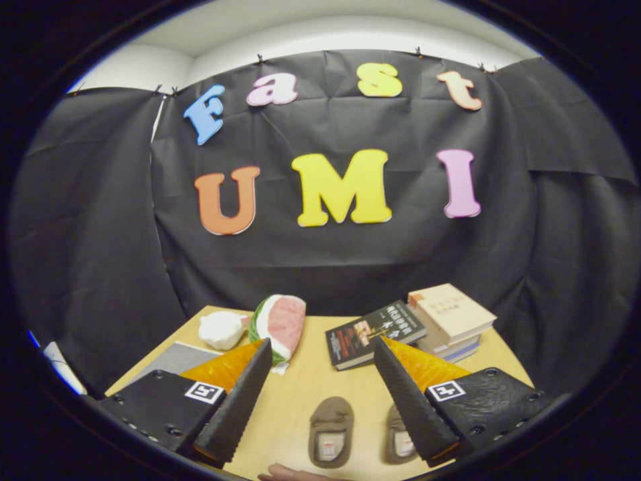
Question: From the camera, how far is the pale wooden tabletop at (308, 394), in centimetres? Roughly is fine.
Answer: 38

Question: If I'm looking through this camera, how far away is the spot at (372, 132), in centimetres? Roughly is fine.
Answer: 72

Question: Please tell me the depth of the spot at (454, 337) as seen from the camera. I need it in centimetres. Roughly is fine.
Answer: 38

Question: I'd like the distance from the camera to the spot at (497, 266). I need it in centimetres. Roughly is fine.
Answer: 70

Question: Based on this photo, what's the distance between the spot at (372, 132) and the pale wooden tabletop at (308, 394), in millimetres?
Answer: 988

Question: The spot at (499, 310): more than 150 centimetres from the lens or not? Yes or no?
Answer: No

